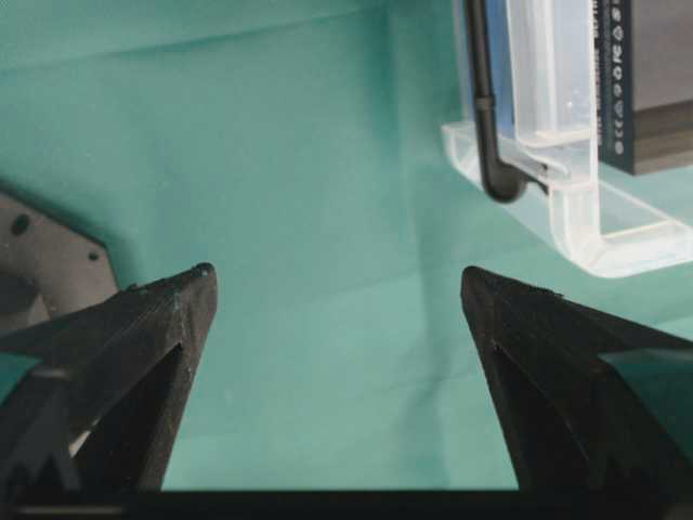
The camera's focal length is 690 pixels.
farther object (pixel column 335, row 220 | pixel column 149, row 459) ... pixel column 335, row 220
pixel column 212, row 472 z-depth ... 447 millimetres
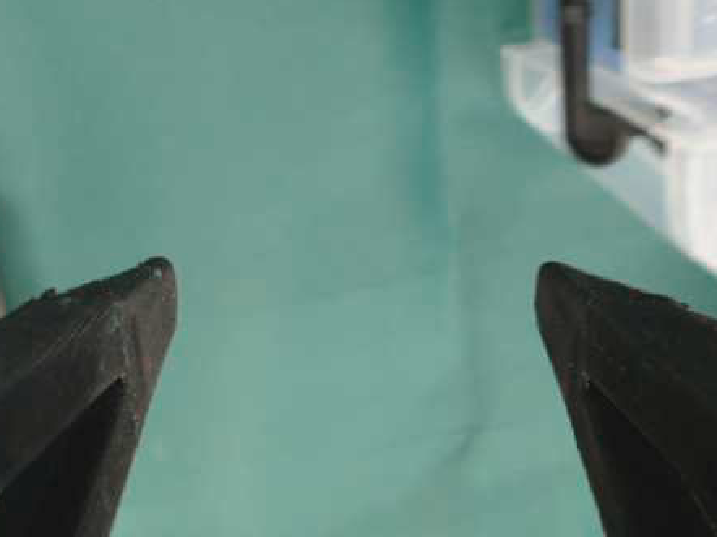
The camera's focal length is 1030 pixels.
farther object (pixel column 67, row 85 | pixel column 253, row 455) ... pixel column 253, row 455
pixel column 205, row 177 z-depth ... 383 millimetres
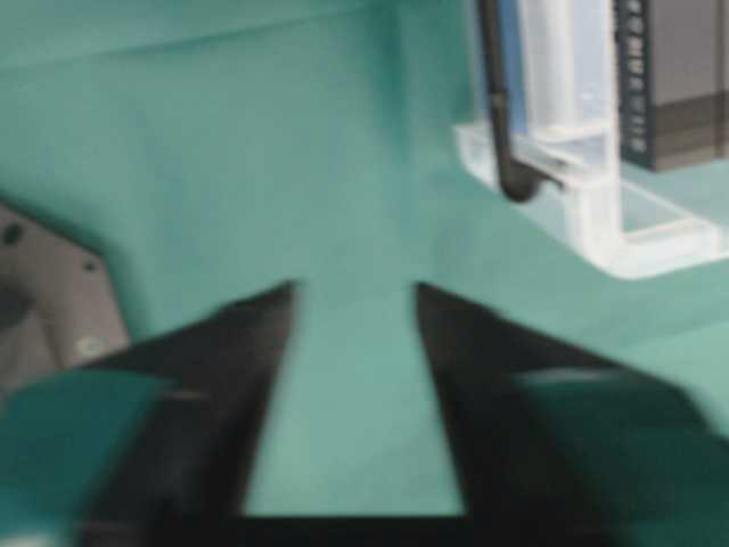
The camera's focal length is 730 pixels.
farther object (pixel column 283, row 499 | pixel column 125, row 80) ... pixel column 283, row 499
pixel column 287, row 70 z-depth ... 368 millimetres
